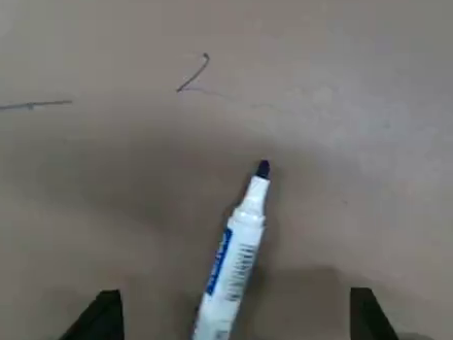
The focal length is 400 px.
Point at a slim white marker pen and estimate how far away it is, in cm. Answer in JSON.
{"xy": [224, 300], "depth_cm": 16.2}
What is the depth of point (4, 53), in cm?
17.4
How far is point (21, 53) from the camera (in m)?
0.174
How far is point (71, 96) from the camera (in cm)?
17.3
